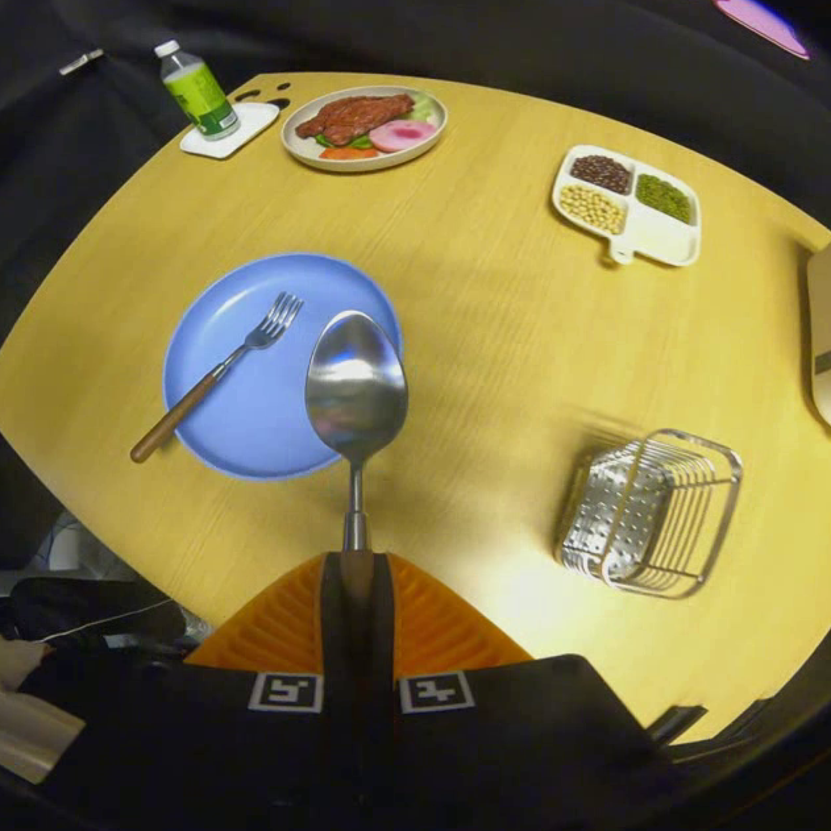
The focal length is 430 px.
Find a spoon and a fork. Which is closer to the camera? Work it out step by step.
Spoon: pixel (354, 377), depth ≈ 16.1 cm
Fork: pixel (283, 307), depth ≈ 35.9 cm
Compare the depths: 16.1 < 35.9
Answer: spoon
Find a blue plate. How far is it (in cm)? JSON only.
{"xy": [249, 436], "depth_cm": 32.6}
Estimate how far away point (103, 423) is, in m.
0.371
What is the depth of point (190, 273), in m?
0.411
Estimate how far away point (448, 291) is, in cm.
34.7
